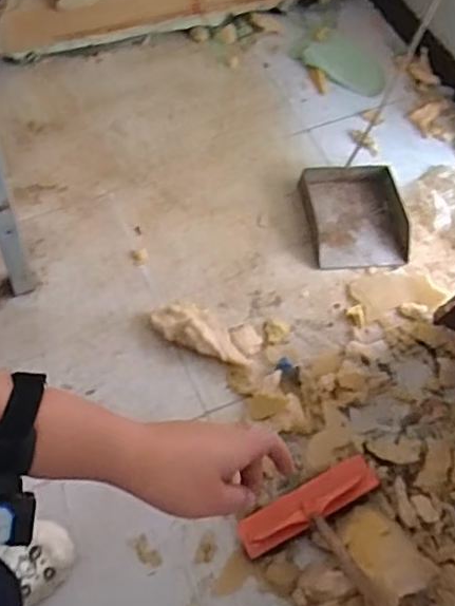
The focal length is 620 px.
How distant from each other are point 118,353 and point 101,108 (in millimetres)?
621

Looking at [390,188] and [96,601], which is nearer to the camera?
[96,601]

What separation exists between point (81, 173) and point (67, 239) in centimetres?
18.4

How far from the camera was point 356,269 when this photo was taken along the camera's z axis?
1474 millimetres

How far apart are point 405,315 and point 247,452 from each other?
106.8 centimetres

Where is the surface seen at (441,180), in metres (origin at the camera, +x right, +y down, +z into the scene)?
(0.530, -0.315, 1.589)

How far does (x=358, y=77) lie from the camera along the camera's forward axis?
1678 mm

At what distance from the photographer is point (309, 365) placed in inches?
53.82

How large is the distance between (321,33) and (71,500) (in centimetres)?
133.4

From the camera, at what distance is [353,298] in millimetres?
1440

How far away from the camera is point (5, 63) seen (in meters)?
1.473

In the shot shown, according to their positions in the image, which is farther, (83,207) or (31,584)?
(83,207)

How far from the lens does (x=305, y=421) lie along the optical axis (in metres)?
1.307

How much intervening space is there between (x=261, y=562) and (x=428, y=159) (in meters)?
1.023

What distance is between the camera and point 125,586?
1171 mm

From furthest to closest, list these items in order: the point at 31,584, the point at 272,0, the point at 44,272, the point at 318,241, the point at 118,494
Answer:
1. the point at 272,0
2. the point at 318,241
3. the point at 44,272
4. the point at 118,494
5. the point at 31,584

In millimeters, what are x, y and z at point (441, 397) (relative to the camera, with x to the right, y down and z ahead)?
(439, 186, 1396)

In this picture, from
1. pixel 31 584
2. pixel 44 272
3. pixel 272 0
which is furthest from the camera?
pixel 272 0

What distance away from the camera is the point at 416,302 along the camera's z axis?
4.797 feet

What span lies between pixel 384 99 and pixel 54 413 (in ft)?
4.957

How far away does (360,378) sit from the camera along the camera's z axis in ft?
4.468

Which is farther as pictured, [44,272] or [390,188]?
[390,188]

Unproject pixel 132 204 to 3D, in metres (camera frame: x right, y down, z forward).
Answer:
(-0.229, -0.238, 1.441)
